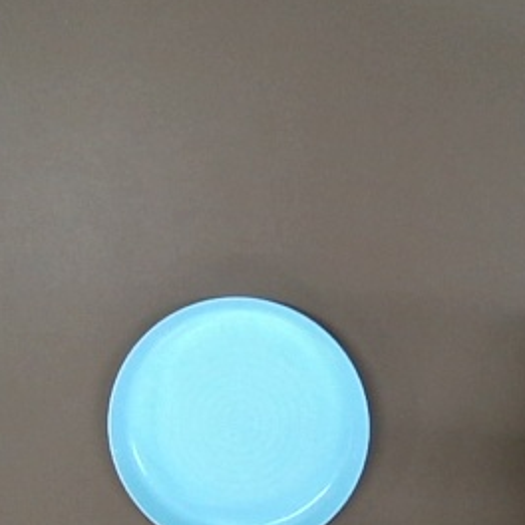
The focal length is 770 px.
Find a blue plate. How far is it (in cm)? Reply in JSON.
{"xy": [237, 422], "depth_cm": 56.0}
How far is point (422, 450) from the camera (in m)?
0.558
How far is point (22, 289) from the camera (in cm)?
56.5
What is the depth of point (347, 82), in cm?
53.3
